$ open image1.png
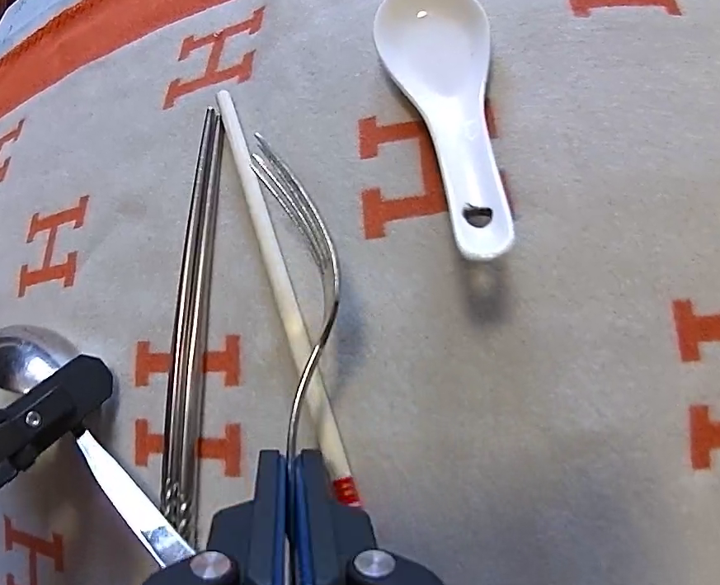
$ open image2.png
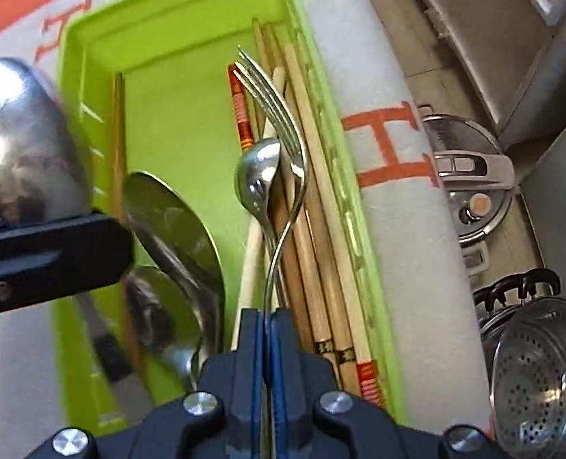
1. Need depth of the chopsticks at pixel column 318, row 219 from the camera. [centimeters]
Roughly 16.8cm.
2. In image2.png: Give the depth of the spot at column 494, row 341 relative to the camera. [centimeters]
Roughly 50.1cm.
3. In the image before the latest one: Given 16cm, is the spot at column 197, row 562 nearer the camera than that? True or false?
True.
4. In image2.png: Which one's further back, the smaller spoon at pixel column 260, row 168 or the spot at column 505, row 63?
The spot at column 505, row 63.
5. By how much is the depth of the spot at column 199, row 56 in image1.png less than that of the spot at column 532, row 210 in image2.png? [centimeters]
48.0cm.
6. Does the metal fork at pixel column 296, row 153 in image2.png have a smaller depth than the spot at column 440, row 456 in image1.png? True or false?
False.
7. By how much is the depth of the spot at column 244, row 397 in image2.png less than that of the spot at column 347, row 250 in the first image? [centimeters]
6.9cm.
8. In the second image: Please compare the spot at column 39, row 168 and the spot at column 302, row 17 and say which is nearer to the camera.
The spot at column 39, row 168.
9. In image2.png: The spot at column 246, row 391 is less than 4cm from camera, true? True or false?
False.
